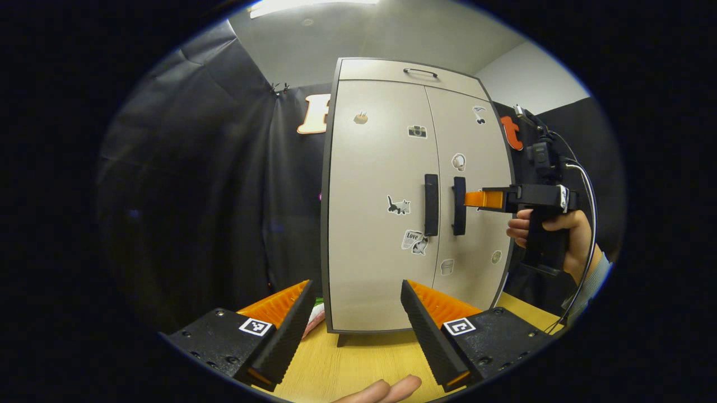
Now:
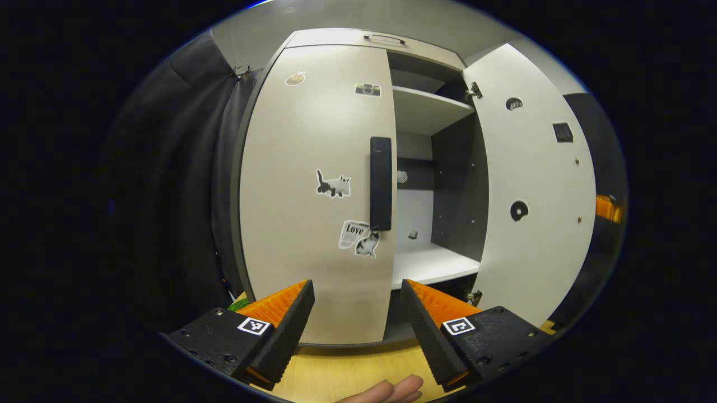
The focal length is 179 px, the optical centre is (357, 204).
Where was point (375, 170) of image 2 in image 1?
[428, 197]
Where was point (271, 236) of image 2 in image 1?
[353, 242]
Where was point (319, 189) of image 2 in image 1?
[389, 209]
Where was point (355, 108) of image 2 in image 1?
[410, 148]
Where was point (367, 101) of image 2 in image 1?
[417, 141]
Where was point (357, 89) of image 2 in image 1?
[410, 131]
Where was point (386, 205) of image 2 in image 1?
[435, 219]
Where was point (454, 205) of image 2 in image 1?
hidden
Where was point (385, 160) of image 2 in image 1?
[434, 190]
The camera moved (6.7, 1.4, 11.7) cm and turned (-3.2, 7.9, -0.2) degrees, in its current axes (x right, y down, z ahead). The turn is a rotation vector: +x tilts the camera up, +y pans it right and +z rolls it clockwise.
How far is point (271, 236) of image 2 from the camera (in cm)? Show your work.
Match in image 1: (353, 242)
Lens distortion: too large to triangulate
Estimated depth ≈ 23.6 cm
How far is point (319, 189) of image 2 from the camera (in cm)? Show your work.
Match in image 1: (389, 209)
Lens distortion: small
With the camera's turn undone = (389, 209) rotated by (3.2, -7.9, 0.2) degrees = (364, 199)
Parallax in x = 364 − 319 = 45 px
Pixels from centre = 364 − 357 = 7 px
Depth = (focal length × move right − pixels from centre × move ahead) ÷ parallax = (179 × 6.7 − 7 × 11.7) ÷ 45 = (1199.3 − 81.9) ÷ 45 = 1117.4 ÷ 45 = 24.8 cm
